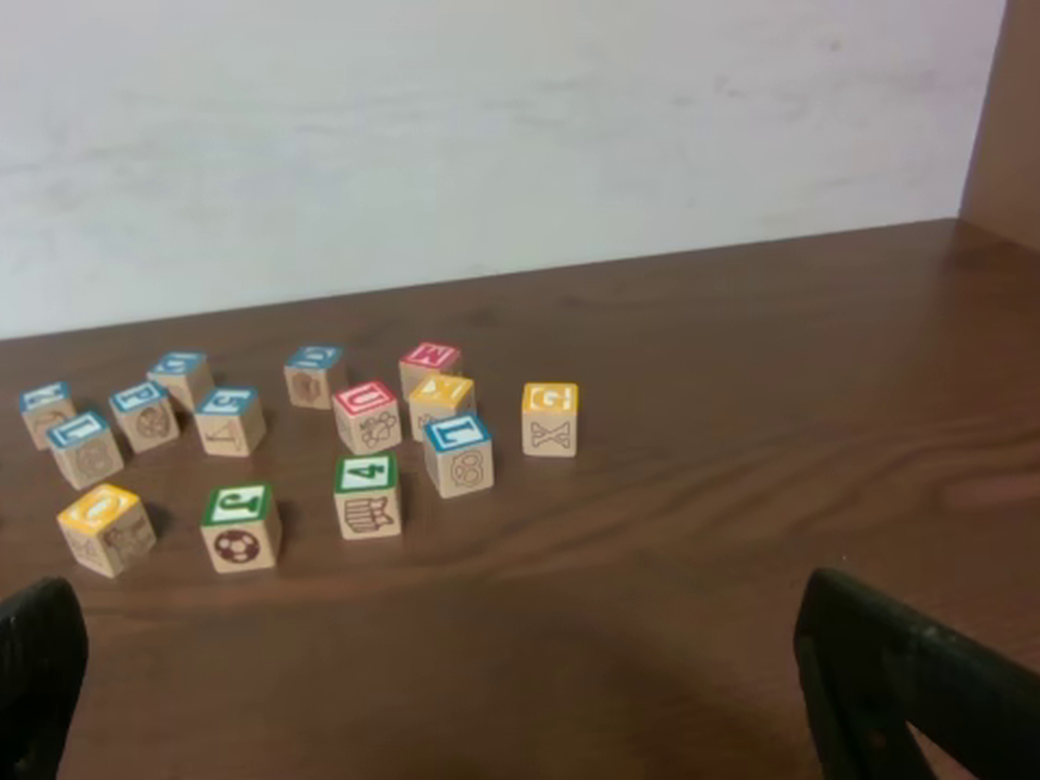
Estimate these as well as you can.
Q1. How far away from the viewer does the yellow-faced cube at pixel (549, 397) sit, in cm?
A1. It's 39.5 centimetres away.

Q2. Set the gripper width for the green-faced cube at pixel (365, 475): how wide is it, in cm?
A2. Looks like 3.2 centimetres.

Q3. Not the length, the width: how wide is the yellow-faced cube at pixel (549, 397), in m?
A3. Close to 0.030 metres.

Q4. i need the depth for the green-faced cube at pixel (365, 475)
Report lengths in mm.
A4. The camera is 351 millimetres from the green-faced cube at pixel (365, 475).

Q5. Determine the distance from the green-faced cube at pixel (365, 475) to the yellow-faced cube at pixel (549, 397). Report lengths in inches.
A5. 4.5 inches

